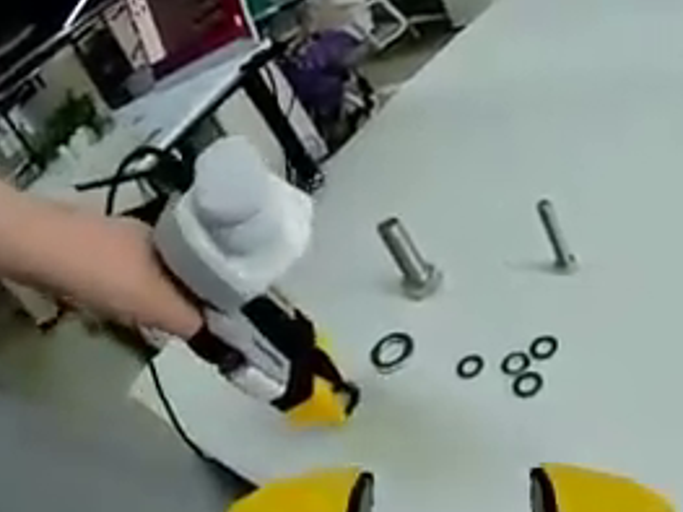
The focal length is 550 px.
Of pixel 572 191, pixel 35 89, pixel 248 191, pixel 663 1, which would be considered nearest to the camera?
pixel 248 191

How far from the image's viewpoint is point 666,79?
47.8 cm

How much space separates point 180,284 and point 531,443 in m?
0.22

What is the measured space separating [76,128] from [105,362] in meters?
1.50

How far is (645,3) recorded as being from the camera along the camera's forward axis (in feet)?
2.15

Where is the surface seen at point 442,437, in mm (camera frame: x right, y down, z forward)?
(59, 112, 318)

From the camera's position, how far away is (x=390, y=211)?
0.56 metres

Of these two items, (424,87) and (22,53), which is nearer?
(424,87)

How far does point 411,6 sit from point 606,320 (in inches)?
165.99

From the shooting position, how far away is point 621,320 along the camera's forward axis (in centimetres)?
30.6

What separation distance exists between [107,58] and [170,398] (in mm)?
5015

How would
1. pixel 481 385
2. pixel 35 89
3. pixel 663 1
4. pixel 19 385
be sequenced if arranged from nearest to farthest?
pixel 481 385 < pixel 663 1 < pixel 19 385 < pixel 35 89

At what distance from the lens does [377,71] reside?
12.516 ft

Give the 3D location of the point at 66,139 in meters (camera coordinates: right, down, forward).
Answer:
(-1.744, -0.693, 3.048)

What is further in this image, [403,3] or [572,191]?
[403,3]

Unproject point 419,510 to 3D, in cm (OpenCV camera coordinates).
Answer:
(4.0, 14.7, 28.7)

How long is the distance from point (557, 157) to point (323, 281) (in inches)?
9.96

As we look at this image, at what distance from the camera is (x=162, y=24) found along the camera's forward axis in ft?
2.81

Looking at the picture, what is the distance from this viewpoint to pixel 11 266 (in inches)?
10.58

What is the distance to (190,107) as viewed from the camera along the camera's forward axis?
26.87 inches

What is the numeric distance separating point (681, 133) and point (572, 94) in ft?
0.57

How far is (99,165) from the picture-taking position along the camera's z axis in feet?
2.65
